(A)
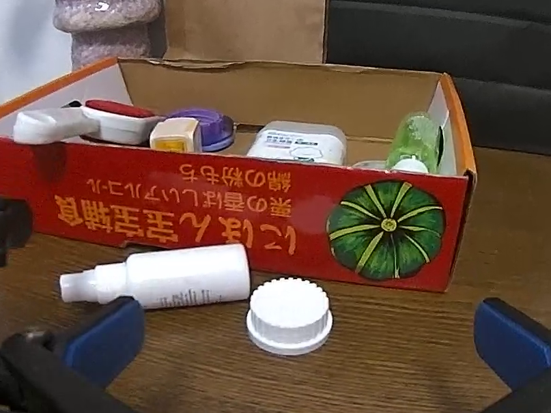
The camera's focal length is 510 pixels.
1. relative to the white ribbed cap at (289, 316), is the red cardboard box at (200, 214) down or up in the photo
up
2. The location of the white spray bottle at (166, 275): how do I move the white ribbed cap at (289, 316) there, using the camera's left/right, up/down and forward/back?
2.3 inches to the left; 0.6 inches up; 0.4 inches forward
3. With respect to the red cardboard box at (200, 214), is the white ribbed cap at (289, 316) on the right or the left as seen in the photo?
right
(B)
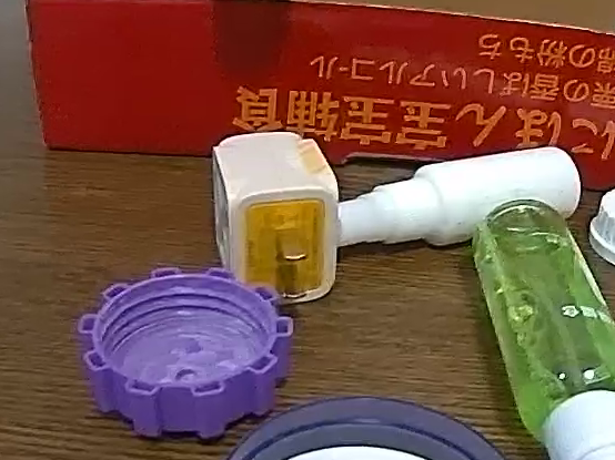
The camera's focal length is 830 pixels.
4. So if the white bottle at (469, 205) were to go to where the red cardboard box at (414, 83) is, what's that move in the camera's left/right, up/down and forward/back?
0.7 inches to the left; 2.0 inches up; 1.3 inches forward
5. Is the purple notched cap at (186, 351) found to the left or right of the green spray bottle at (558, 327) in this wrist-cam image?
left
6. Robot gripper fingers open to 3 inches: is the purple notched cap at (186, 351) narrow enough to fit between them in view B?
yes
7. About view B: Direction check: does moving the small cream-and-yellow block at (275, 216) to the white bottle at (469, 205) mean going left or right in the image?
right
